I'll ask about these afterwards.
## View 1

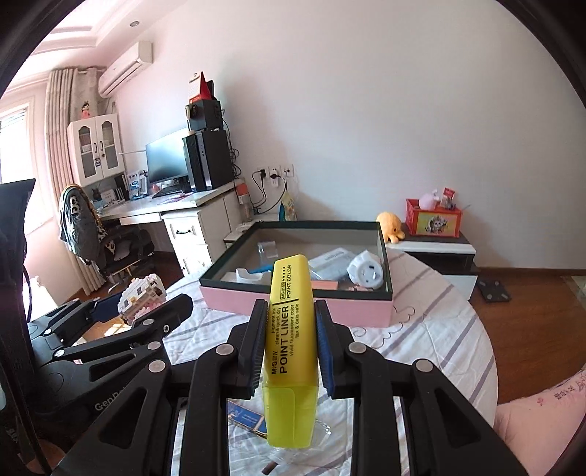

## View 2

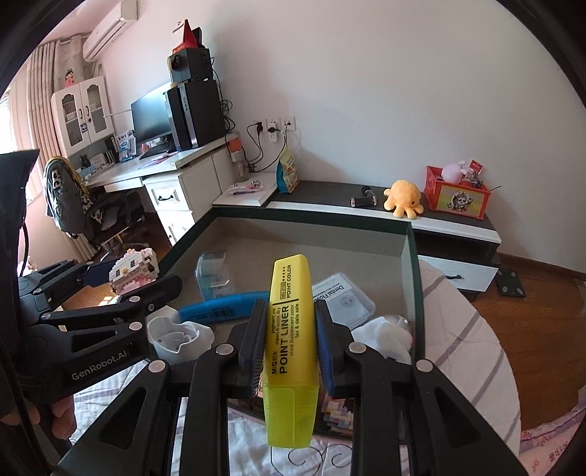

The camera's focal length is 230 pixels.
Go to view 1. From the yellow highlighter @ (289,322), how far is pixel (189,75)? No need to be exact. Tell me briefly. Straight-line distance, the yellow highlighter @ (289,322) to pixel (189,75): 1.99 meters.
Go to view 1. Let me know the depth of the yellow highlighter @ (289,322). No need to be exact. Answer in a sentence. The estimated depth of the yellow highlighter @ (289,322) from the camera is 0.10 meters.
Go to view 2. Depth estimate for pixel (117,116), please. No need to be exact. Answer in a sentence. Along the camera's viewing axis, pixel (117,116) is 1.40 meters out.
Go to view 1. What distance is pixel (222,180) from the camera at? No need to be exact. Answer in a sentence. Pixel (222,180) lies at roughly 1.36 meters from the camera.
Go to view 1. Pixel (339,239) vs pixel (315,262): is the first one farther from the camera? Yes
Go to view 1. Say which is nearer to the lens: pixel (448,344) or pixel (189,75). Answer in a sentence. Comparing pixel (448,344) with pixel (189,75), the nearer to the camera is pixel (448,344).
